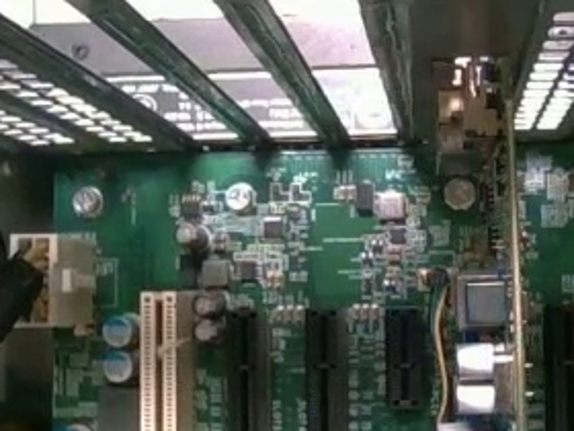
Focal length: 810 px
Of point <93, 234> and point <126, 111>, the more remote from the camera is point <93, 234>.
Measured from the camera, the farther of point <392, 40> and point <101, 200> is point <101, 200>.
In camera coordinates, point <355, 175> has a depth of 0.217 m.
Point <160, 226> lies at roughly 0.226 m from the camera.
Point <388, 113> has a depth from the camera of 0.208 m.
